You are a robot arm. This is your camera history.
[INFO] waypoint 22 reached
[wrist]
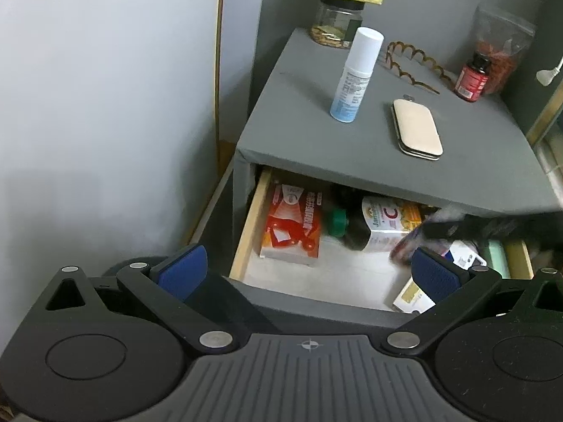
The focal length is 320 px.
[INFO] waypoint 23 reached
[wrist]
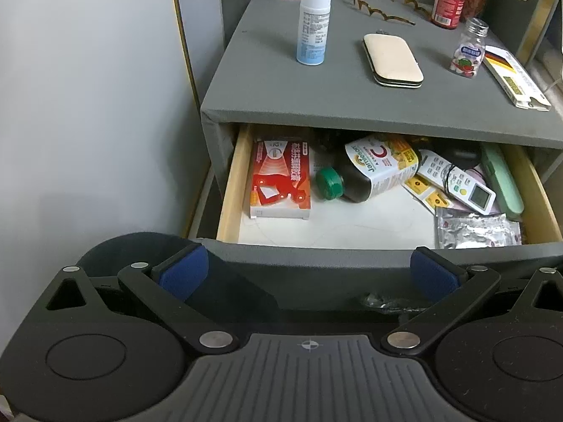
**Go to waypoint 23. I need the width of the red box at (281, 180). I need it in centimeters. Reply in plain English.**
Close to 7.5 cm.

